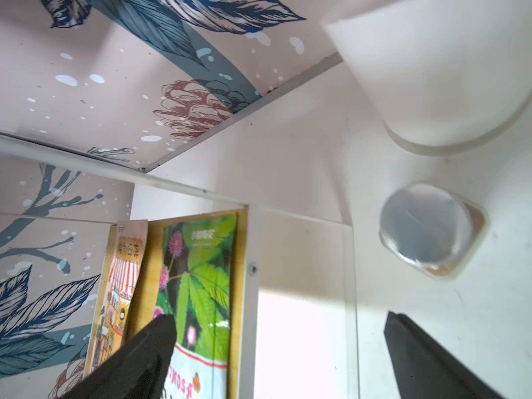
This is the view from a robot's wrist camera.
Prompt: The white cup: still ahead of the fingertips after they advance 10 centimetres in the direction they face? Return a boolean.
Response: false

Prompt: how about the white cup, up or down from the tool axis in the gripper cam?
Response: Up from the camera's view.

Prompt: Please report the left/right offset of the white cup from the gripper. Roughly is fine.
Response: I'd say 8 centimetres right.

